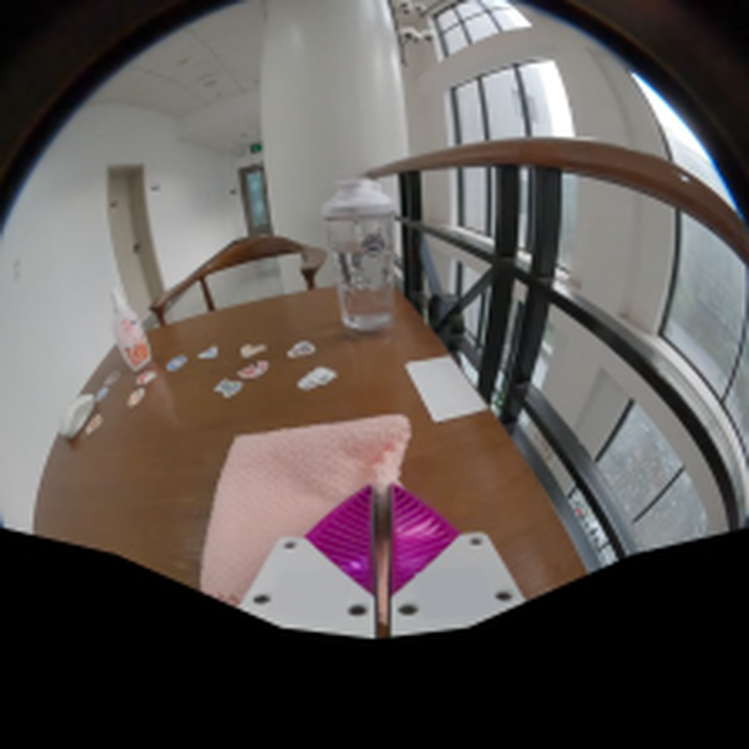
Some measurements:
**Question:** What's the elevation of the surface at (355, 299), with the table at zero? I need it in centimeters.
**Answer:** roughly 5.8 cm

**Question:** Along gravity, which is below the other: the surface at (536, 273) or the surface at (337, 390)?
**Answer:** the surface at (337, 390)

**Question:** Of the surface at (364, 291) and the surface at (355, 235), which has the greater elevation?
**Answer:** the surface at (355, 235)

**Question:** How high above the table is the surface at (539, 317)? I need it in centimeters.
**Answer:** roughly 2.6 cm

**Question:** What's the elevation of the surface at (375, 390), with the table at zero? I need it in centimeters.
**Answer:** roughly 0.0 cm

